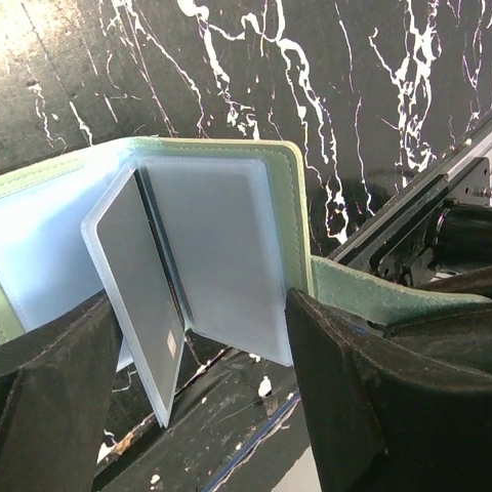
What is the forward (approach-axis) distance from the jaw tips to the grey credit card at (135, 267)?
9 millimetres
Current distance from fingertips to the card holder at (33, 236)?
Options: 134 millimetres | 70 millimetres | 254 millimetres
70 millimetres
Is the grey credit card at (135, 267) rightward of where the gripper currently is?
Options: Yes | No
No
